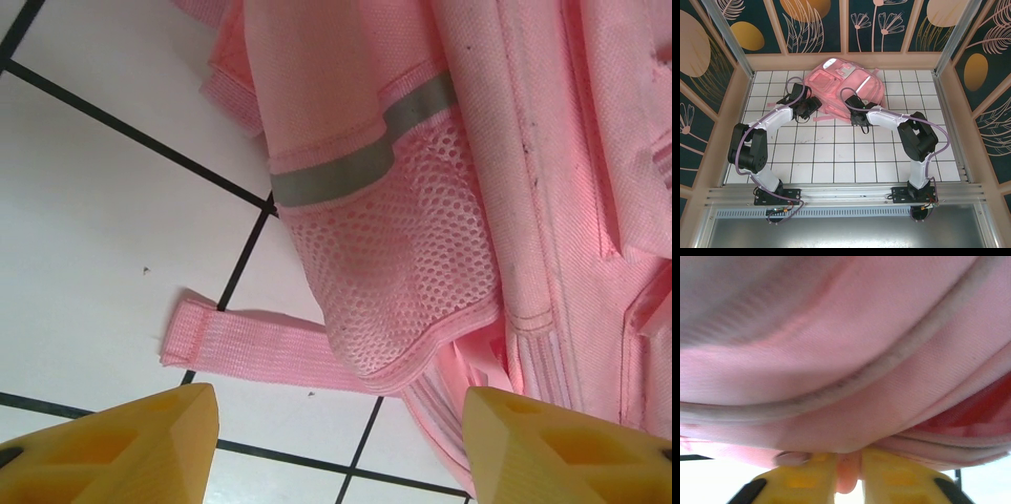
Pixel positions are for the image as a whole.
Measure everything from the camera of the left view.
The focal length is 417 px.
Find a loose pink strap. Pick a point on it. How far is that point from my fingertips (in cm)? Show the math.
Where the fingertips would meet: pixel (340, 405), depth: about 9.4 cm
Loose pink strap: pixel (263, 348), depth: about 18.4 cm
Forward = object depth - fingertip depth = 18.4 - 9.4 = 9.0 cm
Right of the fingertips: about -3.2 cm
Down from the fingertips: about 0.7 cm
Total distance = sqrt(forward^2 + right^2 + down^2) = sqrt(9.0^2 + (-3.2)^2 + 0.7^2) = 9.6 cm
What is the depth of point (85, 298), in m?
0.148
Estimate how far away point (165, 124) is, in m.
0.157
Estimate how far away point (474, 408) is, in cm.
8.7
